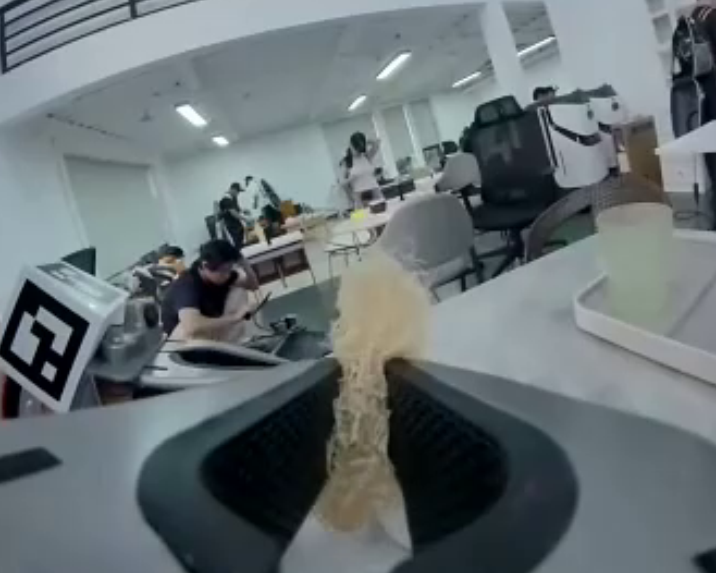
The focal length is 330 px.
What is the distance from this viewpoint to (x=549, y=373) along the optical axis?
298 mm

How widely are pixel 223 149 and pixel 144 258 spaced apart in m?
2.119

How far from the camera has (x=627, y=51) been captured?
1.966 m

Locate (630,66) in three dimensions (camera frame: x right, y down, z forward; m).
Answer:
(2.555, -1.854, 2.028)

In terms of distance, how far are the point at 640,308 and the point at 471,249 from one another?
3.658 feet

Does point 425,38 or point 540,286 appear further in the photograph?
point 425,38

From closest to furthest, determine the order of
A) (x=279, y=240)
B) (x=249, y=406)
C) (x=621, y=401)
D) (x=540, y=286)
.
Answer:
(x=249, y=406)
(x=621, y=401)
(x=540, y=286)
(x=279, y=240)

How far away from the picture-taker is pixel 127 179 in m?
4.294

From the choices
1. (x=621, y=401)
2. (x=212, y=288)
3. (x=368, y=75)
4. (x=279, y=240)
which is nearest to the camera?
(x=621, y=401)

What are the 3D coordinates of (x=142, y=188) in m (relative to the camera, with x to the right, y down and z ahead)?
(-3.559, -1.430, 4.698)

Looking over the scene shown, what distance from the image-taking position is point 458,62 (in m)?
4.073

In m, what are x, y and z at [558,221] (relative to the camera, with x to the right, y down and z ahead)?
(0.775, -0.220, 1.138)

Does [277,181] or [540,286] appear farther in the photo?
[277,181]

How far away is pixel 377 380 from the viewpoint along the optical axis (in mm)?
110

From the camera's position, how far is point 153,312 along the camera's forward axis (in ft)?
0.759

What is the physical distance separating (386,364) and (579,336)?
12.35 inches

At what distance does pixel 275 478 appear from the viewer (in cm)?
8.9

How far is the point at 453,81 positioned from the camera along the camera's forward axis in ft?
15.016

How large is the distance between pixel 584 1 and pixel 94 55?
4.672m

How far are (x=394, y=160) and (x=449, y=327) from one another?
17.256ft

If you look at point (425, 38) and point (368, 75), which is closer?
point (425, 38)

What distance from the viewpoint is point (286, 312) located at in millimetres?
2612

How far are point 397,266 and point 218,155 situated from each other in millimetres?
5694
